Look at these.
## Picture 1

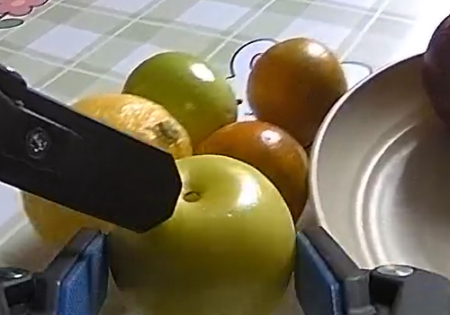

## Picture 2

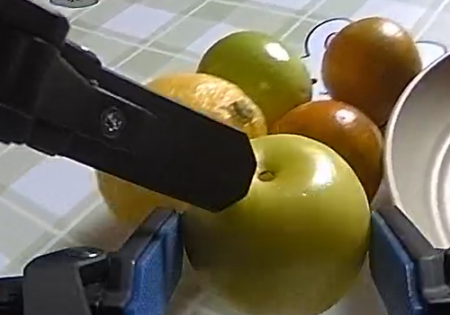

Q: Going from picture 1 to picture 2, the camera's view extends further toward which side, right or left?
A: left
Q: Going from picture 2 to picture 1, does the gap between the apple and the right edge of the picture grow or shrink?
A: grow
